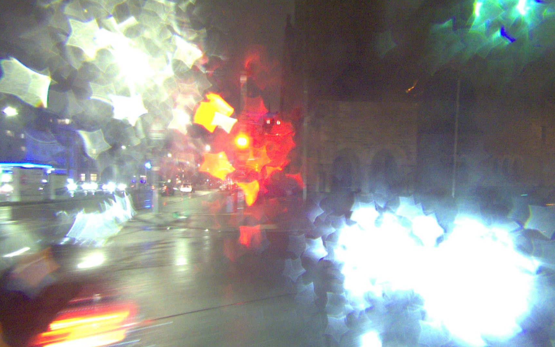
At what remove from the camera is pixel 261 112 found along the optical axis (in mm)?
11958

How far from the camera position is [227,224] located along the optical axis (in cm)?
1181

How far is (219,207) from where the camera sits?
17.2 metres

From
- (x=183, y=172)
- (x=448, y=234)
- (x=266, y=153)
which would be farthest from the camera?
(x=183, y=172)

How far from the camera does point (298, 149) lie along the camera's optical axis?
1173 inches

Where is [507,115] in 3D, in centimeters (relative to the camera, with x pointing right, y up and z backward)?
(2186, 533, -3071)

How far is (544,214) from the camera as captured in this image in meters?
4.06

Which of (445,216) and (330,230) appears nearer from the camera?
(445,216)

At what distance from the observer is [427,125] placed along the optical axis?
1201 inches

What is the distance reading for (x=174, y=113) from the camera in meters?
15.5

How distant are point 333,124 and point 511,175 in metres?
21.0

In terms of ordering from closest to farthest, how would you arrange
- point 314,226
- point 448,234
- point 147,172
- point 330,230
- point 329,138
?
point 448,234, point 330,230, point 314,226, point 147,172, point 329,138

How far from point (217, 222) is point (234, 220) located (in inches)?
26.4

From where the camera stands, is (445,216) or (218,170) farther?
(218,170)

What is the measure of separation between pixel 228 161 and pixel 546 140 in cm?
5384

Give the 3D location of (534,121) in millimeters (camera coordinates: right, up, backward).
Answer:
(24604, 4789, -30940)

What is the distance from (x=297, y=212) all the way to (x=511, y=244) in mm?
11474

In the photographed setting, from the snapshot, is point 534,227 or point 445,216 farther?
point 445,216

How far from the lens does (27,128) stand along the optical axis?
244 ft

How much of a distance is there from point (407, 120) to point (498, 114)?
14947 mm

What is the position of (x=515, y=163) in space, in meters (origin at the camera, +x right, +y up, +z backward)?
(23.13, 0.89, -31.26)

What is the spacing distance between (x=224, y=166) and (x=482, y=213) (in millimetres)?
67992

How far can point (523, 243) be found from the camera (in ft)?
11.8
